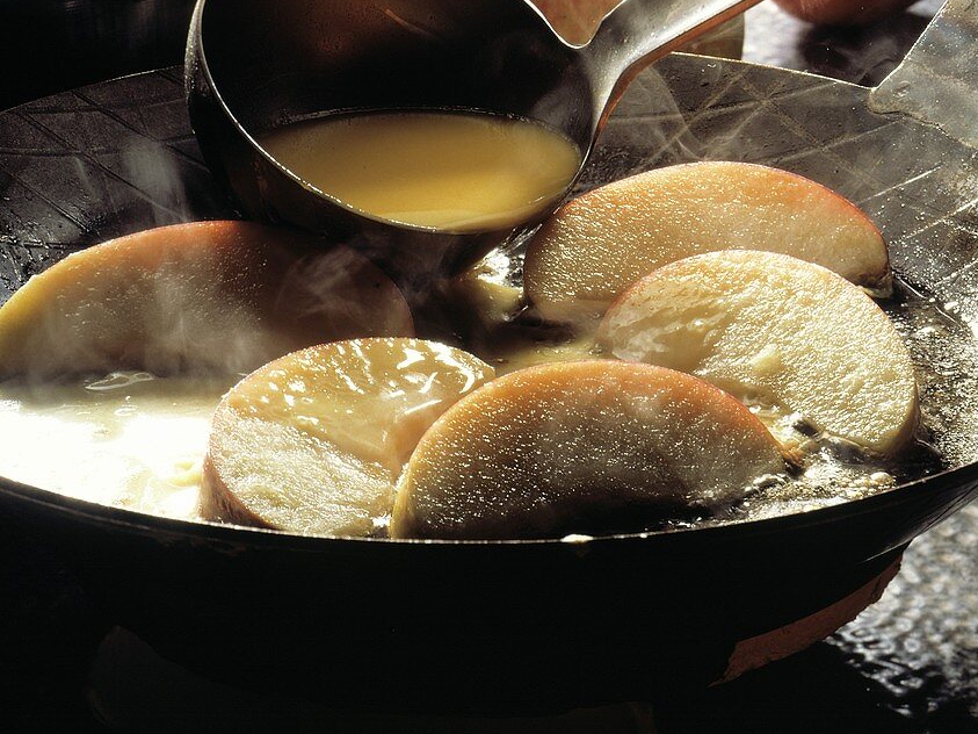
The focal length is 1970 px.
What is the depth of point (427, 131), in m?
0.412
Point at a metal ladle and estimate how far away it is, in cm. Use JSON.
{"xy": [493, 38], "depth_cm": 41.9}
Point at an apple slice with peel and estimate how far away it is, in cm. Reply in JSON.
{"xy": [582, 455], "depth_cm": 31.9}
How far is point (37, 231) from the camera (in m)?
0.392
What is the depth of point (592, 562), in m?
0.283
